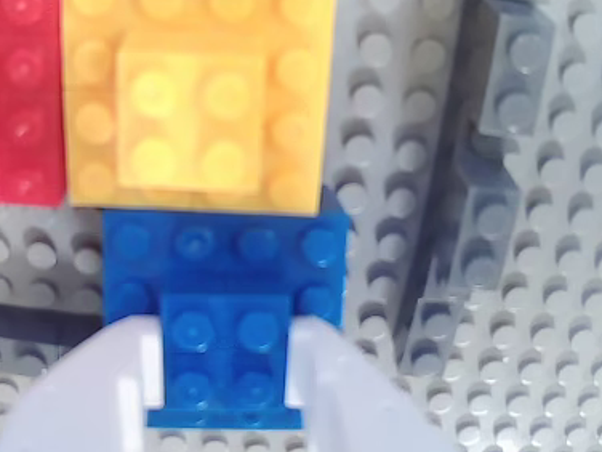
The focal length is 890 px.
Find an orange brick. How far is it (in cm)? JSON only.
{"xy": [197, 87], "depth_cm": 9.7}
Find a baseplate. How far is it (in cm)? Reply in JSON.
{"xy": [541, 353], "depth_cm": 14.7}
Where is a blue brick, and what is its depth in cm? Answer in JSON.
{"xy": [224, 279], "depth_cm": 11.8}
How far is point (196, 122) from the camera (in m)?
0.099
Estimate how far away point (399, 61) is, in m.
0.126
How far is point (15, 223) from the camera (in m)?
0.143
